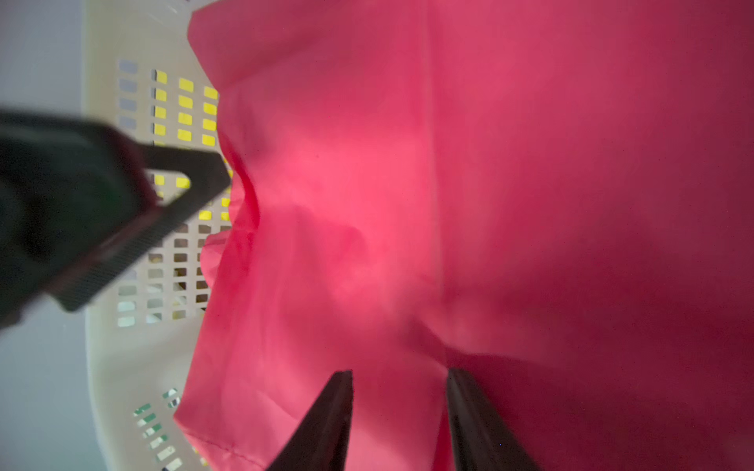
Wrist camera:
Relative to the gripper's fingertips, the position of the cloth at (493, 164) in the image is higher.
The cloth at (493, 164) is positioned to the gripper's right.
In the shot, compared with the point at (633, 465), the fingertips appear higher.
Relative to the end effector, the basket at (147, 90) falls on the left.
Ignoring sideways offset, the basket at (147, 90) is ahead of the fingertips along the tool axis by 12.7 centimeters.
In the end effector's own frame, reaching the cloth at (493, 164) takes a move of 2.7 centimeters right, 7.1 centimeters up and 1.7 centimeters forward.
